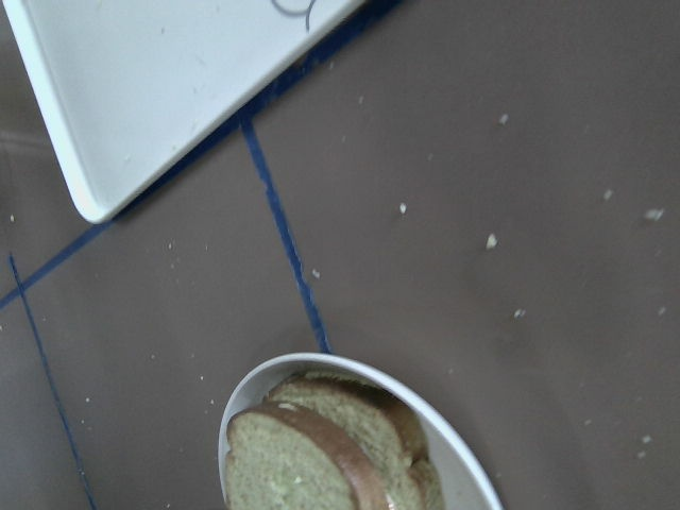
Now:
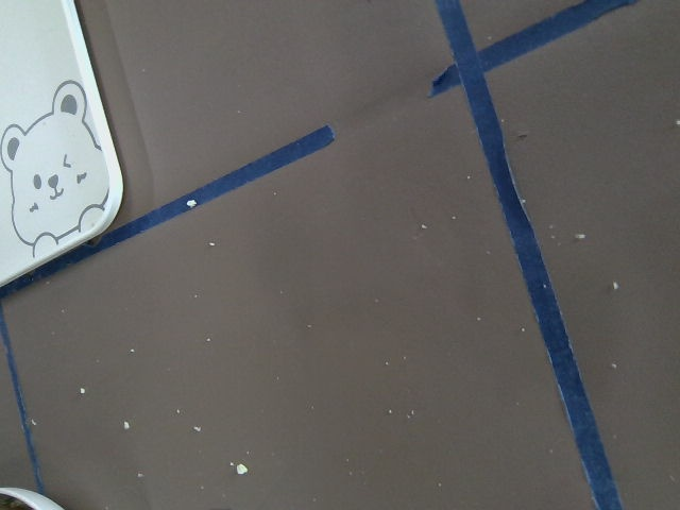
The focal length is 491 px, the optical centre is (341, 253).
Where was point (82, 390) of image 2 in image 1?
[402, 207]
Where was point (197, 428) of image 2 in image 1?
[653, 213]
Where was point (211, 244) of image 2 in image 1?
out of view
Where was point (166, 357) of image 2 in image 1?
[579, 111]
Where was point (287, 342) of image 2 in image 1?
out of view
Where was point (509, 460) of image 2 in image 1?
out of view
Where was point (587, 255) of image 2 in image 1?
out of view
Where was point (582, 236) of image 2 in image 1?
out of view
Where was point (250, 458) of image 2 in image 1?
out of view
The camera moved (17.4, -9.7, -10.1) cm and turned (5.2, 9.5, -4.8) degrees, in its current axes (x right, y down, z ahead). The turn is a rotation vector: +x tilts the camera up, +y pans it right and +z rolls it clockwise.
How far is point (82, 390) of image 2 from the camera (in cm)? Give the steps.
In image 1: (402, 207)
Lens distortion: small
Corrected for the turn = (402, 207) rotated by (-5.2, -9.5, 4.8) degrees = (322, 254)
Disparity in x = 322 - 82 = 240 px
Pixels from centre = 322 - 341 = -19 px
Depth = (focal length × move right - pixels from centre × move ahead) / disparity = (491 × 17.4 - (-19) × (-10.1)) / 240 = (8543.4 - 191.9) / 240 = 8351.5 / 240 = 34.8 cm
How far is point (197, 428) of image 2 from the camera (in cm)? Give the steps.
In image 1: (653, 213)
Lens distortion: small
Corrected for the turn = (653, 213) rotated by (-5.2, -9.5, 4.8) degrees = (549, 280)
Disparity in x = 549 - 197 = 352 px
Pixels from centre = 549 - 341 = 208 px
Depth = (focal length × move right - pixels from centre × move ahead) / disparity = (491 × 17.4 - 208 × (-10.1)) / 352 = (8543.4 - (-2100.8)) / 352 = 10644.2 / 352 = 30.2 cm
